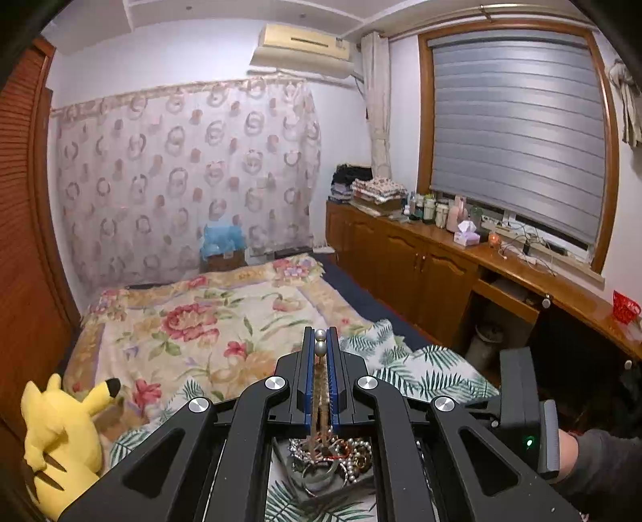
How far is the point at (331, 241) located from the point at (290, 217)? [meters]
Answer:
0.47 m
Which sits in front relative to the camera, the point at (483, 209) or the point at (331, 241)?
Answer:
the point at (483, 209)
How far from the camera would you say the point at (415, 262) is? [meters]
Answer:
1.49 m
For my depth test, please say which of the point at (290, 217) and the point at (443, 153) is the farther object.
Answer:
the point at (290, 217)
